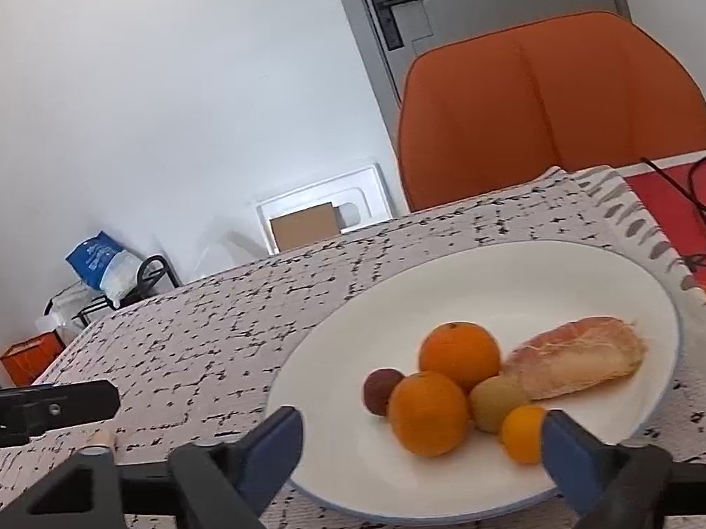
Q1. Is the small orange fruit at (x=429, y=412) too wide to grasp if the fingers open to 5.9 cm? Return JSON.
A1. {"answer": false}

Q2. In this photo, would you say the white plate at (x=514, y=289) is down or up from the small greenish-brown fruit at (x=495, y=396)? Return JSON.
A2. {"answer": "up"}

Q3. For horizontal centring in the photo, must the small greenish-brown fruit at (x=495, y=396) travel left or right? Return JSON.
A3. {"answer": "left"}

Q4. the spot where the small greenish-brown fruit at (x=495, y=396) is: what camera-relative move (left/right, up/down, forward/back) gets the small orange fruit at (x=429, y=412) there? Give it in cm. Positive means right and down and forward. Return JSON.
A4. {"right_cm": 3, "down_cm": -1, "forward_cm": 0}

Q5. Tell me which way the white plate at (x=514, y=289) should move sideways to be centred in the frame. Return JSON.
A5. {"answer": "left"}

